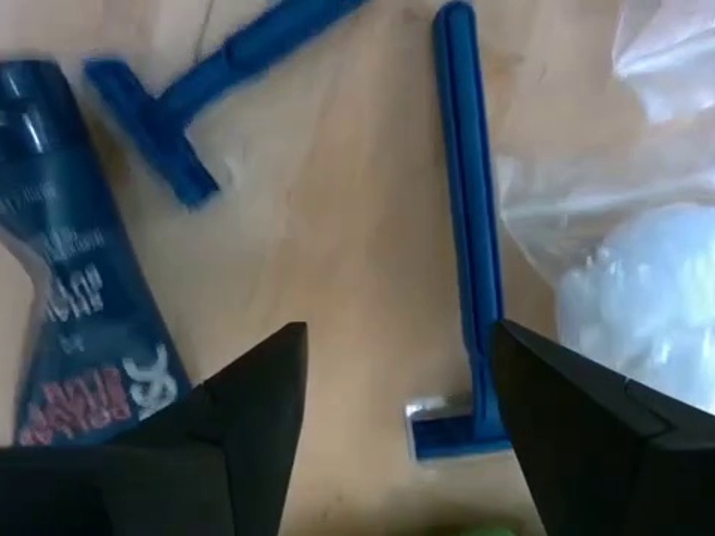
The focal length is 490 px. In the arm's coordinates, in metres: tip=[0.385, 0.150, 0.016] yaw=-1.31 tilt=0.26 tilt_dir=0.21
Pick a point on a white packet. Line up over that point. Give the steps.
White packet: pixel (694, 255)
Spot straight below the gripper: (401, 326)
Offset right in the picture ~ 0.066 m
Offset up in the picture ~ 0.021 m
Picture right, in the arm's axes = (cos(yaw), sin(yaw)) = (cos(-1.31), sin(-1.31)) = (0.258, -0.966)
Picture up, in the arm's axes = (-sin(yaw), cos(yaw)) = (0.966, 0.258)
Move = offset right * picture right + offset up * picture up = 0.066 * (0.258, -0.966) + 0.021 * (0.966, 0.258) = (0.037, -0.058) m
Goal = tip + move = (0.385, 0.150) + (0.037, -0.058) = (0.422, 0.092) m
Distance to move = sqrt(0.037**2 + (-0.058)**2) = 0.069 m
Lined up already (within 0.02 m)? 0.069 >= 0.02, so no
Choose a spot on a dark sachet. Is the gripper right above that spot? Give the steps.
Dark sachet: pixel (52, 255)
Spot straight below the gripper: (401, 326)
Offset right in the picture ~ -0.074 m
Offset up in the picture ~ 0.022 m
Picture right, in the arm's axes = (cos(yaw), sin(yaw)) = (cos(-1.31), sin(-1.31)) = (0.258, -0.966)
Picture up, in the arm's axes = (-sin(yaw), cos(yaw)) = (0.966, 0.258)
Move = offset right * picture right + offset up * picture up = -0.074 * (0.258, -0.966) + 0.022 * (0.966, 0.258) = (0.002, 0.077) m
Goal = tip + move = (0.385, 0.150) + (0.002, 0.077) = (0.387, 0.227) m
Distance to move = sqrt(0.002**2 + 0.077**2) = 0.077 m
Lined up (within 0.02 m)? 0.077 >= 0.02, so no
